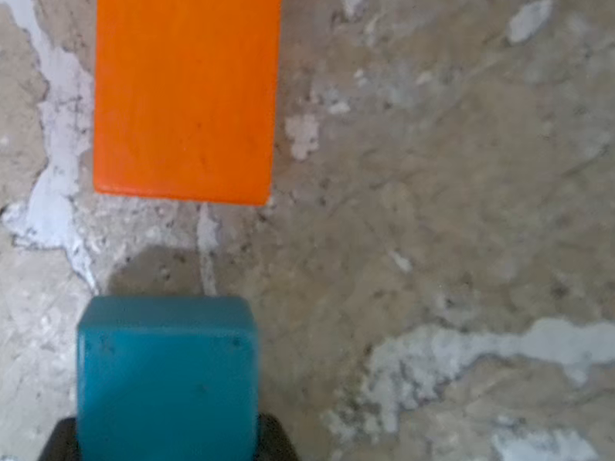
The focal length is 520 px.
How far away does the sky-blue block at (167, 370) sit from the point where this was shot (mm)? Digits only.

84

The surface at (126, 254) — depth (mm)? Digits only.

96

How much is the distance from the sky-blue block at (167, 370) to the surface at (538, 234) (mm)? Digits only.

65

